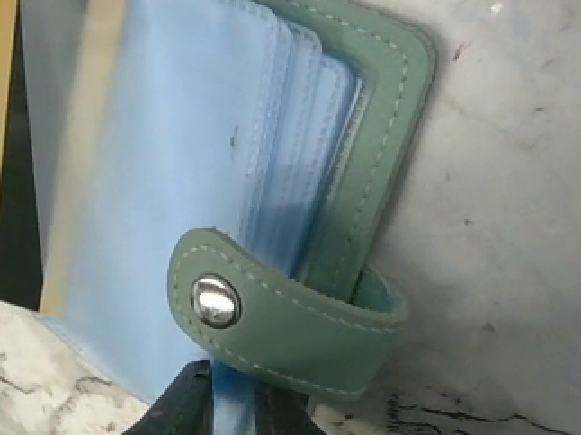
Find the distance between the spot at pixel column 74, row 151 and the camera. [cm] Roughly 14.5 cm.
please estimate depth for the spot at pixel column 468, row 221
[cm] Depth: 11.6 cm.
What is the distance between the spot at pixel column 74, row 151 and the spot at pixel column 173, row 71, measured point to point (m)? About 0.032 m.
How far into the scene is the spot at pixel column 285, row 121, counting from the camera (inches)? Roughly 4.7 in from the viewpoint.
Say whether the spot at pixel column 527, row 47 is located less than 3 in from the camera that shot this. Nope
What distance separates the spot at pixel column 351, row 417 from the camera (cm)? It's about 14.4 cm away.
